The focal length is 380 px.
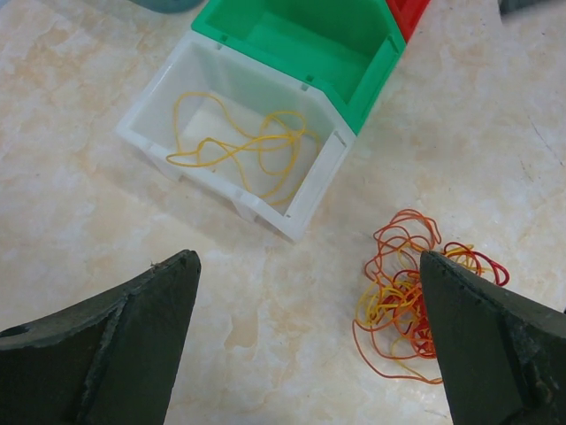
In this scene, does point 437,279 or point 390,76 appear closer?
point 437,279

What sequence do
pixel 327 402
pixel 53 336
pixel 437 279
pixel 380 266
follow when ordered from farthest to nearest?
pixel 380 266 > pixel 327 402 > pixel 437 279 > pixel 53 336

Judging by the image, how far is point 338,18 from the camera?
1.309 feet

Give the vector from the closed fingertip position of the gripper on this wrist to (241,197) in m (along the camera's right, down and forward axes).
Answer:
(-0.042, -0.031, 0.162)

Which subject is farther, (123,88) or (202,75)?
(123,88)

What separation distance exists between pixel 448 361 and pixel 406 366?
0.829ft

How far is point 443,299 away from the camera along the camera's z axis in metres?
0.12

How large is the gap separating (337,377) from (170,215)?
22.4 centimetres

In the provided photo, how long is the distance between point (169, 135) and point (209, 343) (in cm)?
20.6

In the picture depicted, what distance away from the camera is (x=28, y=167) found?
1.362ft

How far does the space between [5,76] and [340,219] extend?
1.343ft

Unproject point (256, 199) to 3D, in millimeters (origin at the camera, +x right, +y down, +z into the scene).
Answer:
(-21, -10, 312)

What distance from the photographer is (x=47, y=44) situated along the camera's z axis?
457mm

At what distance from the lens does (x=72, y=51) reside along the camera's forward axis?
453 mm

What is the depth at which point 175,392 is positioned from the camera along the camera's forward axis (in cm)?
34.7

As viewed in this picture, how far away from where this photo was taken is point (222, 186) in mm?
315

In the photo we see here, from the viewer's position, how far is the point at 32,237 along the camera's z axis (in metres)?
0.39

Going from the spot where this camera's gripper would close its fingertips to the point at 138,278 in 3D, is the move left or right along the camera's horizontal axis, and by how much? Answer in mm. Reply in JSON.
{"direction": "left", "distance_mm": 52}

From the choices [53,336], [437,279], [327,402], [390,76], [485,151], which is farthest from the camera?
[390,76]

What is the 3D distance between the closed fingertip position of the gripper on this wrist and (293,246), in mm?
228

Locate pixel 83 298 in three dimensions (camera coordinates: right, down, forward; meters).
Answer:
(-0.189, 0.082, 0.375)

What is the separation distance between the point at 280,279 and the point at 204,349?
9.4 cm

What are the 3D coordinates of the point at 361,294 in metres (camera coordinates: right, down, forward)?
(0.075, 0.078, 0.360)

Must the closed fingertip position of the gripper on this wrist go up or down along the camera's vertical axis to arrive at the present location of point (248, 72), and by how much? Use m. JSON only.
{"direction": "up", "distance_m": 0.147}

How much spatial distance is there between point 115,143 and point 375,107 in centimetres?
28.2

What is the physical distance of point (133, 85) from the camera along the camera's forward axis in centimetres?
43.6
